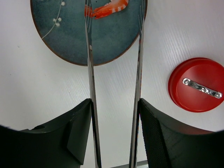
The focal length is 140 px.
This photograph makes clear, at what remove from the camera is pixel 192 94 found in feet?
0.84

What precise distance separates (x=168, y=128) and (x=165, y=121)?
0.044 feet

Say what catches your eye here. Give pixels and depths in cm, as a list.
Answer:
- blue-grey plate (70, 35): 26.9 cm

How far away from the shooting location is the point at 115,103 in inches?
11.90

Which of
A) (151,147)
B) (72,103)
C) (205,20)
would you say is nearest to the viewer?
(151,147)

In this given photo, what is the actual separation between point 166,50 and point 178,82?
0.213ft

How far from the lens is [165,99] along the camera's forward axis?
288 mm

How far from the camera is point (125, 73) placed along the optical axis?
0.28 m

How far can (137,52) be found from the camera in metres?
0.27

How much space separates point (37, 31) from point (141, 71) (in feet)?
0.71

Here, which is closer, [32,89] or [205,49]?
[205,49]

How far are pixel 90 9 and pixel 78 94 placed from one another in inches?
6.86

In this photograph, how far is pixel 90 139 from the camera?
1.086 ft

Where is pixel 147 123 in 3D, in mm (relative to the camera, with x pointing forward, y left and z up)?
(113, -28, -33)

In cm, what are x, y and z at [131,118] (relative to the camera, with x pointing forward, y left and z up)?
(30.7, -4.0, -7.8)

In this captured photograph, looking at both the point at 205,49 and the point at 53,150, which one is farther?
the point at 205,49

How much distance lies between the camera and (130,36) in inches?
9.76

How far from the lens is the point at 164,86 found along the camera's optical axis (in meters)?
0.28
